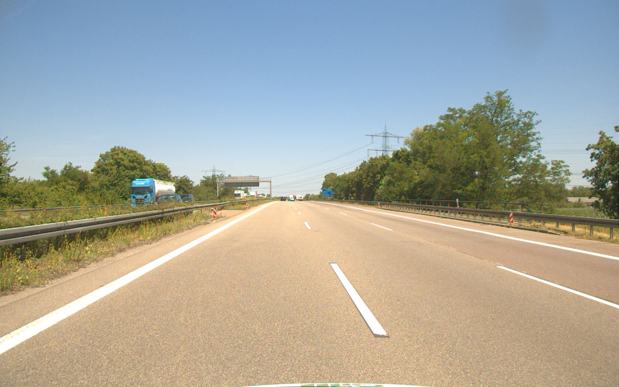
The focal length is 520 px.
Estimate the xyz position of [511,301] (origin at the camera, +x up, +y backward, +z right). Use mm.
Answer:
(-1553, -7663, 2894)

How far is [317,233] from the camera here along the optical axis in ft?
67.2

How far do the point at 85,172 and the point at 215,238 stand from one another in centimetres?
6725

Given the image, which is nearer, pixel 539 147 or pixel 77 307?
pixel 77 307

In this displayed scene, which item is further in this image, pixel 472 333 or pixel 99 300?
pixel 99 300

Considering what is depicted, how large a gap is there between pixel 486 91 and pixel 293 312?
5877 centimetres

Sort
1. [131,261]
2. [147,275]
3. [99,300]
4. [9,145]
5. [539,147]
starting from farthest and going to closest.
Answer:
[539,147] > [9,145] > [131,261] > [147,275] > [99,300]

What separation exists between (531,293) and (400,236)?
1120 cm

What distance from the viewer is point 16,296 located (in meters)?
8.00

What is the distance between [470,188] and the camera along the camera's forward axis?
55.2 meters

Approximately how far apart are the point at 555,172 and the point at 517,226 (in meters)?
36.9

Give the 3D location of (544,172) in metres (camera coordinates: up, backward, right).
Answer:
(1.91, -57.71, 25.43)

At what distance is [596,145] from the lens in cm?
3279

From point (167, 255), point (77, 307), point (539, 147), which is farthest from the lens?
point (539, 147)

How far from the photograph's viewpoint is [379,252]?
14.1m

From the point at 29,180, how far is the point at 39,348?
217ft

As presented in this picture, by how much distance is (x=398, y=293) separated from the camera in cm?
814

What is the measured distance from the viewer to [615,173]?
1230 inches

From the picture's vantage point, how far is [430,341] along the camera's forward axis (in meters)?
5.55

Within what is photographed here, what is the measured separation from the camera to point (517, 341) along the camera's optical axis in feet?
18.4

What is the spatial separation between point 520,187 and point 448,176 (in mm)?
8324

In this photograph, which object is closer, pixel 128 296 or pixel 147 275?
pixel 128 296

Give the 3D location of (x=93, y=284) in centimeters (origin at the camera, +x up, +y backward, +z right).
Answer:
(-151, -876, -372)
